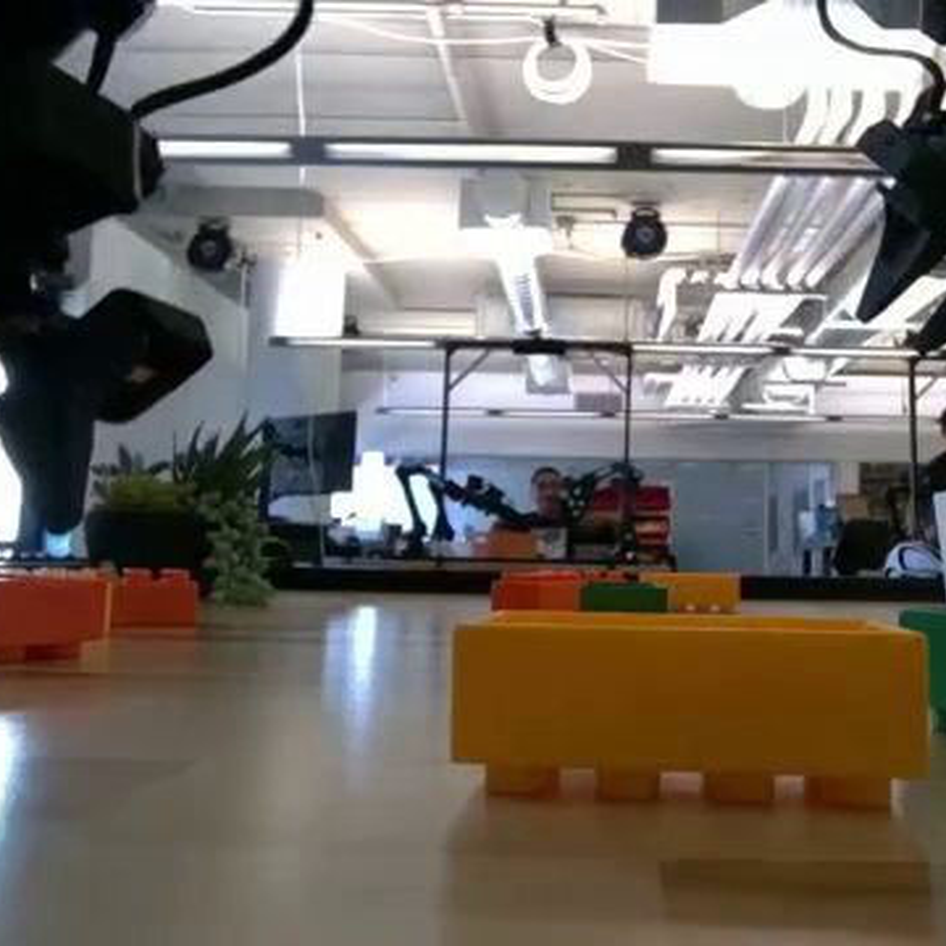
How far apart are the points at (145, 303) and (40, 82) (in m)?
0.091
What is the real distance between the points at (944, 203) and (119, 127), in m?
0.381
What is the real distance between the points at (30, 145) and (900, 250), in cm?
42.6
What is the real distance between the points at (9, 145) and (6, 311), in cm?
7.3
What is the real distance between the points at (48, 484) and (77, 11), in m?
0.164
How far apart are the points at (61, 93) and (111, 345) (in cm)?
8.5
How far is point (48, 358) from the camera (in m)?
0.304
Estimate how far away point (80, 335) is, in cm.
30.0
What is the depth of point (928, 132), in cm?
50.6
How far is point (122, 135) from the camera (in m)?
0.280
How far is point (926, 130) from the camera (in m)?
0.505
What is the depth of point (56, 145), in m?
0.256
